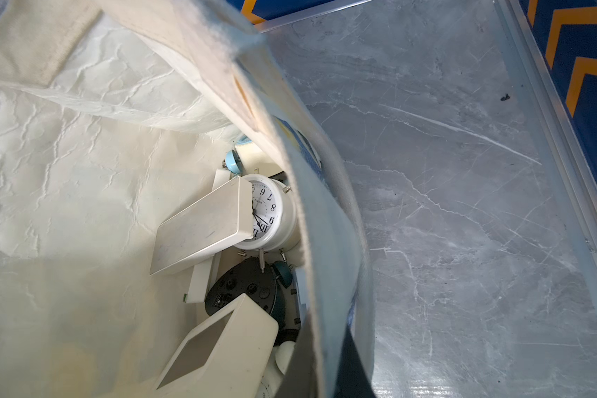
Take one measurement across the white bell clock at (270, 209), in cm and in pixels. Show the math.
Physical span ≈ 8.0 cm
Opposite edges: (266, 251), (273, 180)
Apparent span = √((273 - 266)² + (251 - 180)²) = 71 px
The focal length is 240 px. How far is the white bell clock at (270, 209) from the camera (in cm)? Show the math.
Distance = focal length × physical span / apparent span = 240 × 8.0 / 71 = 27.0 cm
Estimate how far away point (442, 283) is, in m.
0.310
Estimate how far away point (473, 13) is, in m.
0.388
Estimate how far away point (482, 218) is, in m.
0.317
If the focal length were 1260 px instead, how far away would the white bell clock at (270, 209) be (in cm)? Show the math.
Distance = focal length × physical span / apparent span = 1260 × 8.0 / 71 = 142.0 cm
